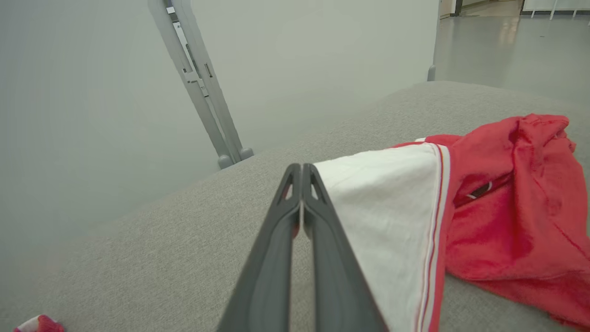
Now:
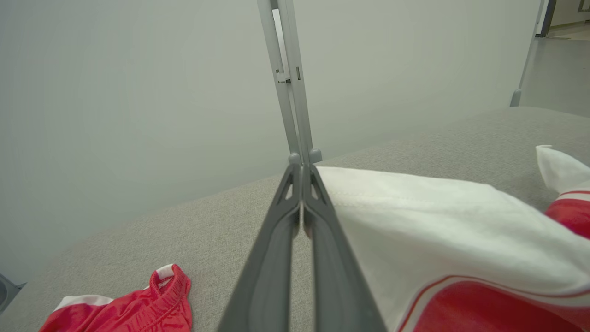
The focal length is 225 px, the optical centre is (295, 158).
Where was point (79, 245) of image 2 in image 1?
out of view
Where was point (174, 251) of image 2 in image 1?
[54, 297]
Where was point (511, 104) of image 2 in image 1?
[428, 79]
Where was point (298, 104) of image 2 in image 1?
[216, 103]
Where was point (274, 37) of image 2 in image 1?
[172, 34]
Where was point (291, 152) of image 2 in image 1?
[220, 155]
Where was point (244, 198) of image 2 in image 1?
[144, 218]
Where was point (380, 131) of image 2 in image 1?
[310, 120]
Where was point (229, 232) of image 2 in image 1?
[117, 263]
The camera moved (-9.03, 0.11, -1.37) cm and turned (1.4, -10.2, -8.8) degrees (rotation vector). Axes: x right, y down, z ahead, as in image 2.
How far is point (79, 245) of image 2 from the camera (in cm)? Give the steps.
Same point in image 1: out of view, so can't triangulate
Depth by eye: about 36.2 cm
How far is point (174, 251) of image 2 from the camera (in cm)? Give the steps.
Same point in image 1: (54, 297)
Lens distortion: too large to triangulate
Depth by eye: about 29.3 cm
